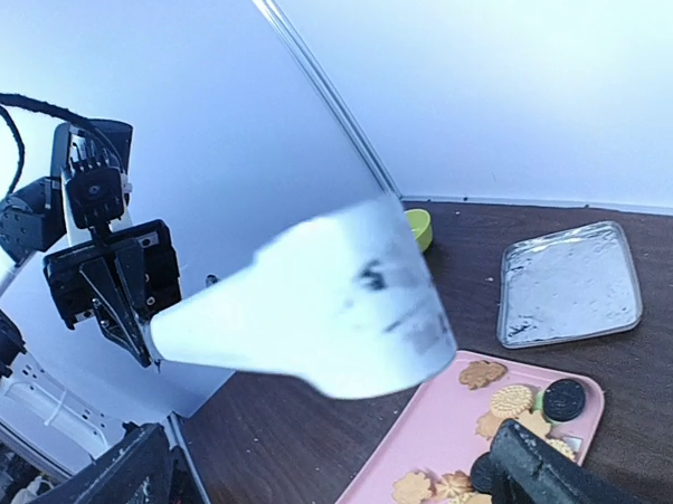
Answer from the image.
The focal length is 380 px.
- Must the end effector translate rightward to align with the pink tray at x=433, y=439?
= yes
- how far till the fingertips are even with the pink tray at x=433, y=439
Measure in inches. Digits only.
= 7.7
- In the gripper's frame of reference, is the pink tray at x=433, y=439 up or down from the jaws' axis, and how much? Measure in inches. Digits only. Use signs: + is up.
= -10.4
